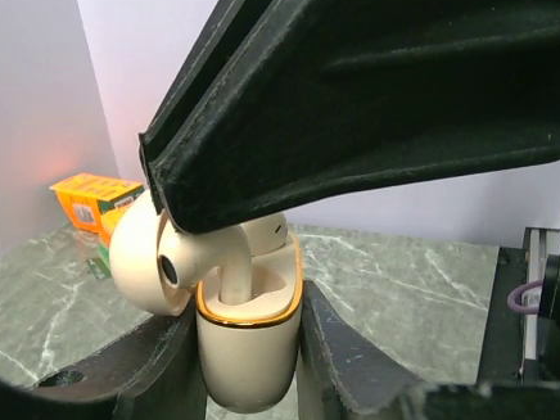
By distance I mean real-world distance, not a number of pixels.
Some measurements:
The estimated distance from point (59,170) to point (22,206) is 9.0 cm.
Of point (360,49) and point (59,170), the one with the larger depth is point (59,170).
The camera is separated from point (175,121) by 9.2 cm.
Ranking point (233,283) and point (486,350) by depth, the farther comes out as point (486,350).
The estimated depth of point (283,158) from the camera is 8.6 cm.
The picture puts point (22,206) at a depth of 80.7 cm.
